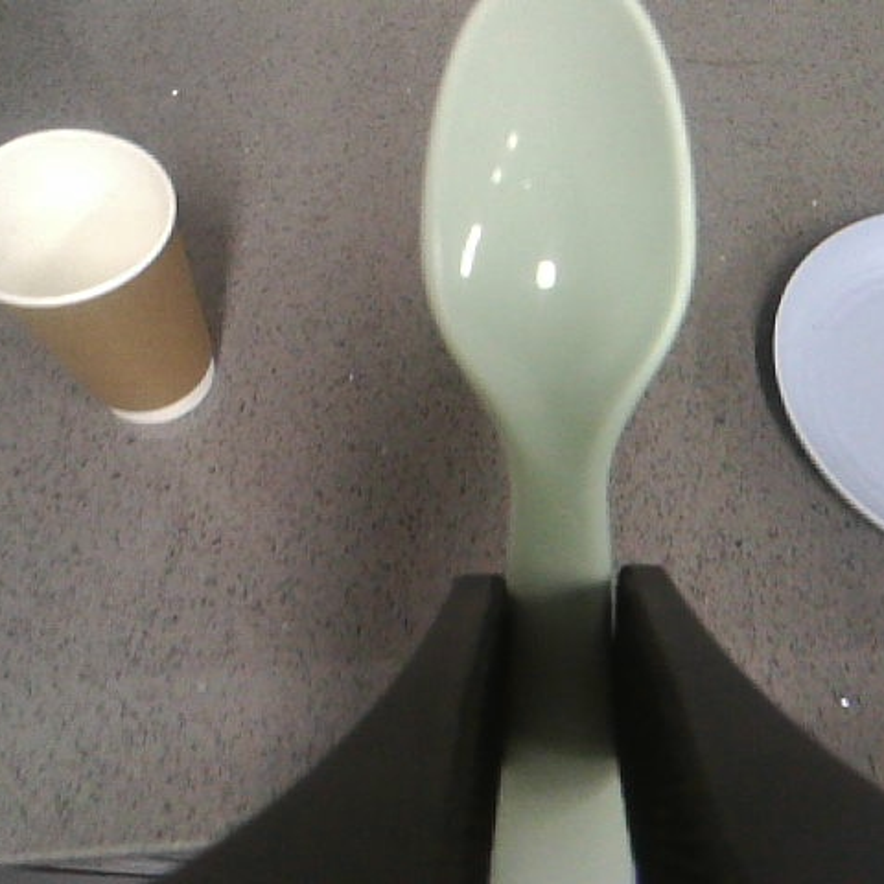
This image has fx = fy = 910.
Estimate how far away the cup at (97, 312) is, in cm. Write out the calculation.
Real span ≈ 14.1 cm
Endpoints: (53, 132), (123, 418)
Span in the image = sqrt((123 - 53)^2 + (418 - 132)^2) = 294 px
Distance = focal length * real span / span in the image = 910 * 14.1 / 294 = 43.6 cm
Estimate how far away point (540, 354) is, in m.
0.135
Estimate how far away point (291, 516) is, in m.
0.455
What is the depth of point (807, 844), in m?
0.062
